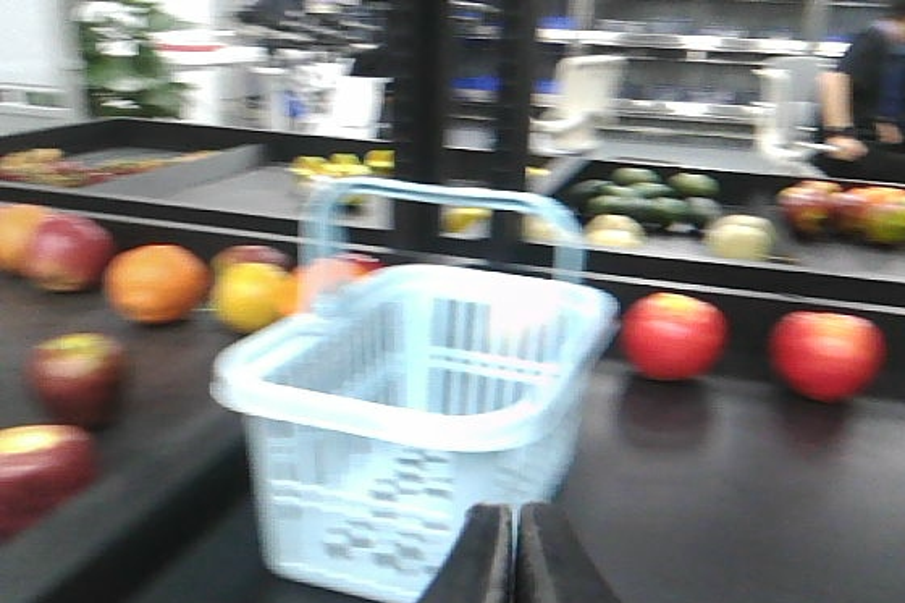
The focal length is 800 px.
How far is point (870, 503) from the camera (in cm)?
65.3
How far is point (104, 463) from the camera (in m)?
0.653
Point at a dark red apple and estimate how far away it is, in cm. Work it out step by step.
Location: (828, 354)
Opposite edges: (823, 400), (829, 312)
Size in the image = √((829 − 823)² + (400 − 312)²) = 88 px
Physical size ≈ 9.0 cm
Depth = focal length × physical size ÷ size in the image = 800 × 9.0 ÷ 88 = 81.8 cm
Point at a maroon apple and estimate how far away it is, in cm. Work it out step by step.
Location: (70, 254)
Opposite edges: (52, 289), (87, 218)
Size in the image = √((87 − 52)² + (289 − 218)²) = 79 px
Physical size ≈ 10.1 cm
Depth = focal length × physical size ÷ size in the image = 800 × 10.1 ÷ 79 = 102.3 cm
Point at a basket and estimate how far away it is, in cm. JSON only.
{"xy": [364, 456], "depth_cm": 45.9}
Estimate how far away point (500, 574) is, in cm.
9.4
